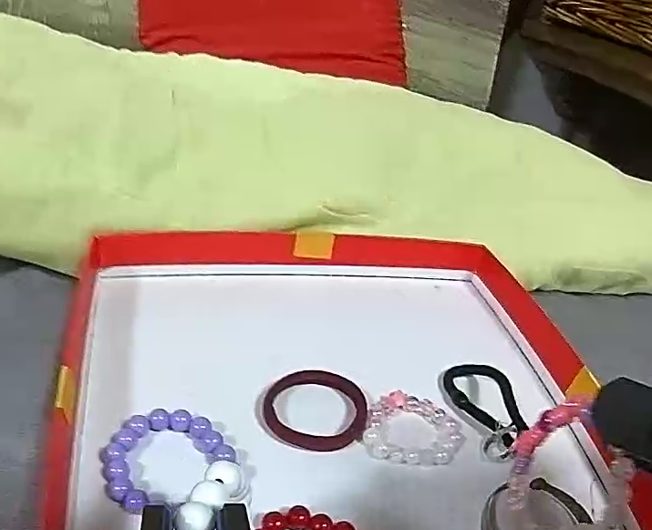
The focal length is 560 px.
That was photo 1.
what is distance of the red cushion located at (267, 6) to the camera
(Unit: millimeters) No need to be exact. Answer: 781
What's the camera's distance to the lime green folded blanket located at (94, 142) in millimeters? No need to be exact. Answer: 319
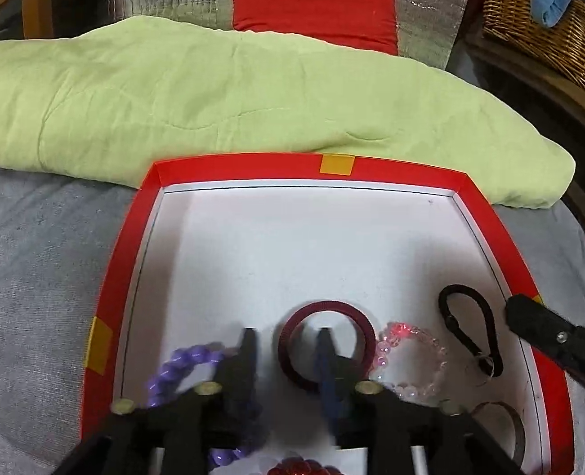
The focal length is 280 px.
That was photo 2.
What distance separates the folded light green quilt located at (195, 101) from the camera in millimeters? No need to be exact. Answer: 177
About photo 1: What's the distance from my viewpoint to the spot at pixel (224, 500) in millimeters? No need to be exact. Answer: 123
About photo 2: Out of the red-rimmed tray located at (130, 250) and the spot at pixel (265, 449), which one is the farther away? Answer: red-rimmed tray located at (130, 250)
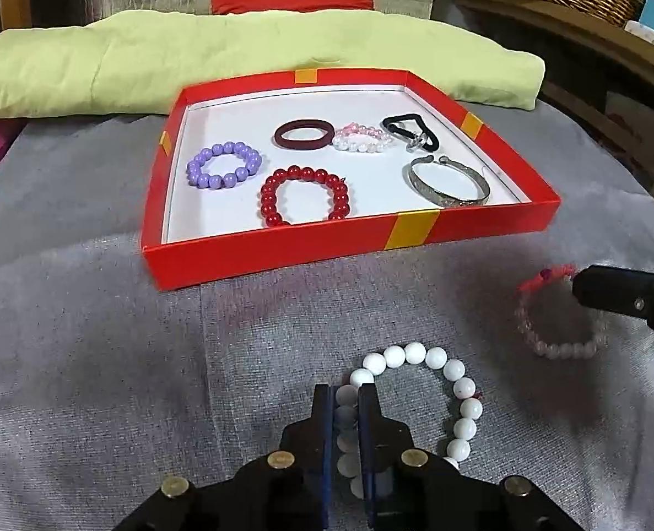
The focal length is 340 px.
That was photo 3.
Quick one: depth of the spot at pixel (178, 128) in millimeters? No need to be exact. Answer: 271
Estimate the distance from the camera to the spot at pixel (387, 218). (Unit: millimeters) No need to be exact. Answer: 164
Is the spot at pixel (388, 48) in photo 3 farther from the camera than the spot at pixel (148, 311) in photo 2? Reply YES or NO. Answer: YES.
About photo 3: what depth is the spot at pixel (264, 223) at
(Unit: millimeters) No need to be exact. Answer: 192
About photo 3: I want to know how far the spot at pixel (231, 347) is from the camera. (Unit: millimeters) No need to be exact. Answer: 142
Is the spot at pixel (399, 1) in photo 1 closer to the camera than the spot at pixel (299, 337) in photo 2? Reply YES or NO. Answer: NO.
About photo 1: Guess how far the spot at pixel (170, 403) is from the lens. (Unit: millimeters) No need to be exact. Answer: 239
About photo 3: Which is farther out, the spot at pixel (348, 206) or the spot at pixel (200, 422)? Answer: spot at pixel (348, 206)
